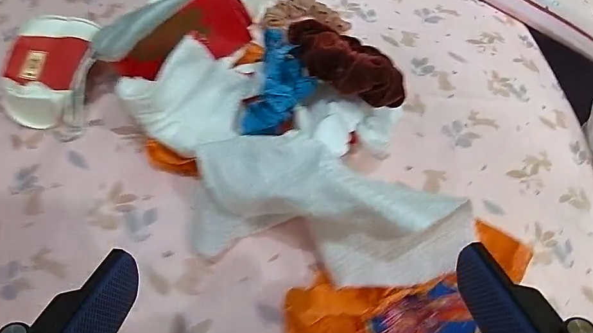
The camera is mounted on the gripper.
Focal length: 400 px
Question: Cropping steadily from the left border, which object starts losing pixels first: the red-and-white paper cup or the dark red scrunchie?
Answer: The red-and-white paper cup.

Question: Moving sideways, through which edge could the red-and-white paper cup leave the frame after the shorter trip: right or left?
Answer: Left.

